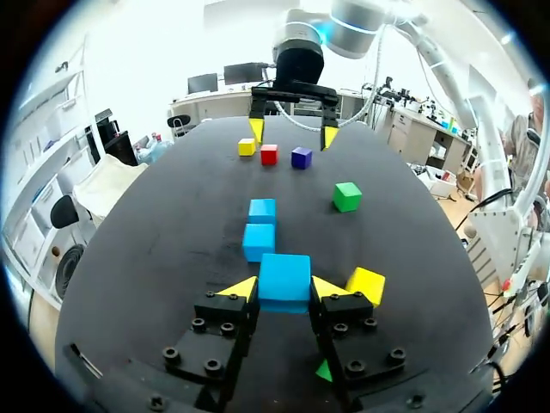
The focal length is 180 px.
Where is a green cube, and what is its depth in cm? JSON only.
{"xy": [346, 198], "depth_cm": 23.5}
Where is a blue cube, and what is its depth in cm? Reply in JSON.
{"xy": [285, 274], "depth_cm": 10.0}
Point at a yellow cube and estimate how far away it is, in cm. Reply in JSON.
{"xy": [365, 281], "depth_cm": 14.3}
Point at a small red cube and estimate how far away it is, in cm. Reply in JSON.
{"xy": [270, 152], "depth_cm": 33.6}
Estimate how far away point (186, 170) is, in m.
0.344
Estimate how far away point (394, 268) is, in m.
0.181
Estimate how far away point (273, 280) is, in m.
0.098
